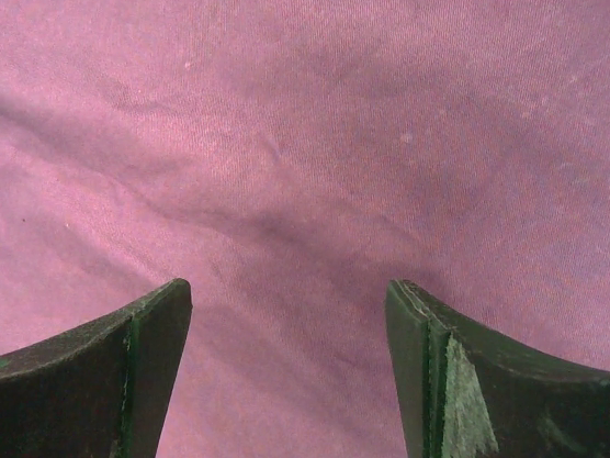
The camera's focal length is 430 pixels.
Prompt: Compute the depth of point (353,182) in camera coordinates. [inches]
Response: 6.9 in

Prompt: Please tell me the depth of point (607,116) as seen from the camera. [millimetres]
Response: 148 mm

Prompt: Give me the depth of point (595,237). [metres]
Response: 0.157 m

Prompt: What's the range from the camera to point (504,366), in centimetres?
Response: 7.0 cm

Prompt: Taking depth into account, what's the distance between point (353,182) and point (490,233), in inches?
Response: 2.2 in

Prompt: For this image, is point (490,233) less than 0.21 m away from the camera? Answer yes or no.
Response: Yes

